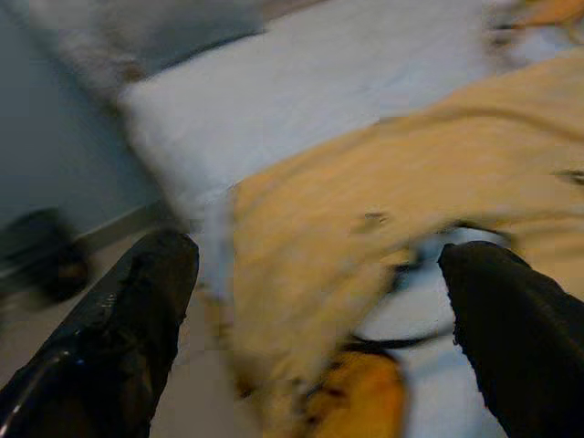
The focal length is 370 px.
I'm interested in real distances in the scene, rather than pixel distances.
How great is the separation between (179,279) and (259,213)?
265 millimetres

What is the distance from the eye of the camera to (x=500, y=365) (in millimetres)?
76

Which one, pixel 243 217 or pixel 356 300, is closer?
pixel 356 300

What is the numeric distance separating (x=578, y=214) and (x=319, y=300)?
15.8 cm

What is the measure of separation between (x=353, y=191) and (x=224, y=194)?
186mm

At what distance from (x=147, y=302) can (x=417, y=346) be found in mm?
162

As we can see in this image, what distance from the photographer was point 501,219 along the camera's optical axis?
0.707 feet

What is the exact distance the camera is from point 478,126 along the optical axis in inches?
11.47

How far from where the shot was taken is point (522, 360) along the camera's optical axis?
0.226 ft

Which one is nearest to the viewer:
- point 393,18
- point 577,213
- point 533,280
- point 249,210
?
point 533,280

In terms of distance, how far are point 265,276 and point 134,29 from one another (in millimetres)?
950

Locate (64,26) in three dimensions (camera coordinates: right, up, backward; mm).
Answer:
(-608, 514, -989)

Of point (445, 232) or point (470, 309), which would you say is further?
point (445, 232)

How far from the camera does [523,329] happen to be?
0.069m

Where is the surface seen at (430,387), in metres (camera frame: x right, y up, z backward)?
(0.068, -0.082, -0.180)

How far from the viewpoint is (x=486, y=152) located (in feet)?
0.857

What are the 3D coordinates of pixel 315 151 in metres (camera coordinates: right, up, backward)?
(0.024, 0.067, -0.377)

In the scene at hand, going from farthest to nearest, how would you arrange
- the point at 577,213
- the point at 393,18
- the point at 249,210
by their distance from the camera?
the point at 393,18
the point at 249,210
the point at 577,213

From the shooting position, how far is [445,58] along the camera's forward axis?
1.765 feet

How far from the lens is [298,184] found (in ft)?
1.120

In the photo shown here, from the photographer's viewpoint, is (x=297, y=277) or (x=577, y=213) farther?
(x=297, y=277)

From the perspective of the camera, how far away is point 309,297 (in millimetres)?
255

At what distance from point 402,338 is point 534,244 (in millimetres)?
88
